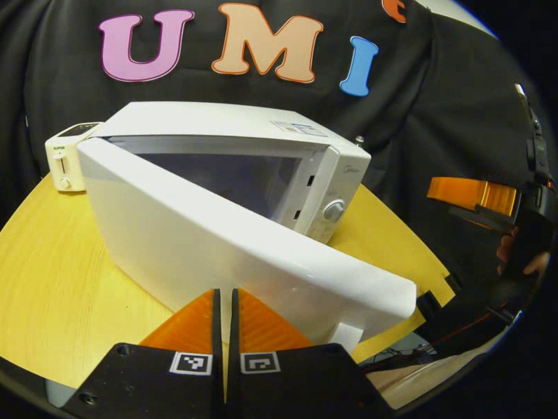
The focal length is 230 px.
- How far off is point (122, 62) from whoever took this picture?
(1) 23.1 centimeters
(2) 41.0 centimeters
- (2)
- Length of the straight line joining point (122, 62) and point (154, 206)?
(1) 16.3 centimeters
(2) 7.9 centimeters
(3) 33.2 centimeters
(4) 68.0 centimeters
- (4)
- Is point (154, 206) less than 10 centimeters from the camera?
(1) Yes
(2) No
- (2)
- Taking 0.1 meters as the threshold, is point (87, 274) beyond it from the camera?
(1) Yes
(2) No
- (1)
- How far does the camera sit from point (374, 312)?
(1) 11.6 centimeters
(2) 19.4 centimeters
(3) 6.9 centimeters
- (1)
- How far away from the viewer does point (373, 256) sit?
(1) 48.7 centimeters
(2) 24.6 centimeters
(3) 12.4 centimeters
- (1)
